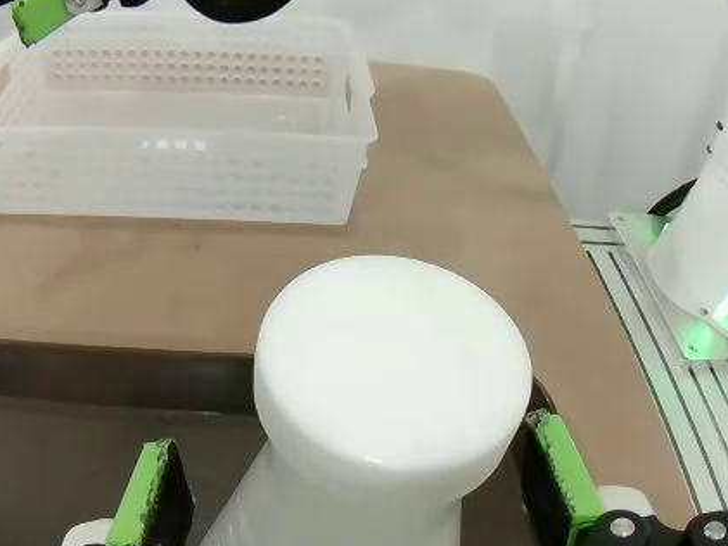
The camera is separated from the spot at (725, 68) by 153.2 centimeters.
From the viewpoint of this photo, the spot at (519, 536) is 26.9 centimeters away.
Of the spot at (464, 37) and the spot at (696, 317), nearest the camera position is the spot at (696, 317).
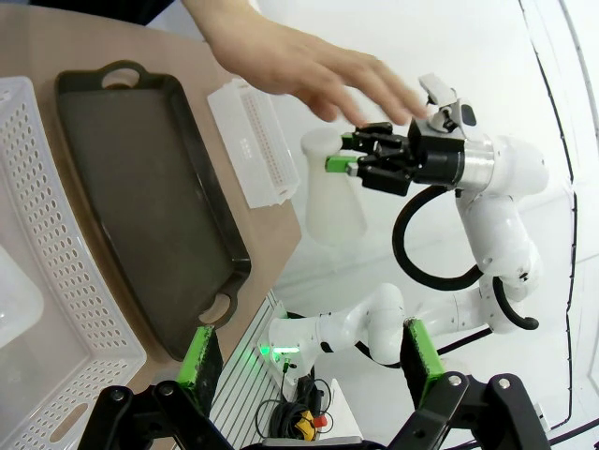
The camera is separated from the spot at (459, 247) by 183.4 centimeters.
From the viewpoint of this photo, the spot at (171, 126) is 53.6 centimeters away.
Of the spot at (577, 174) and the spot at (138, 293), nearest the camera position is the spot at (138, 293).
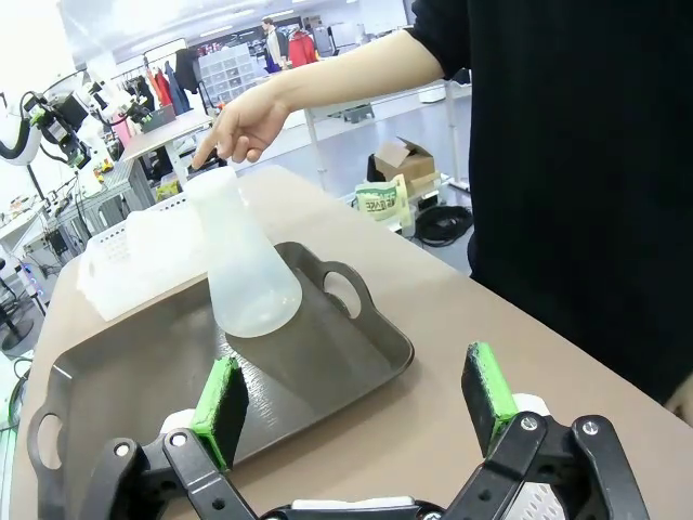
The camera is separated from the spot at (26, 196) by 200.1 centimeters.
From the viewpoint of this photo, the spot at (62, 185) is 209.0 centimeters away.
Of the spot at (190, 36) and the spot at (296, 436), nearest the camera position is the spot at (296, 436).
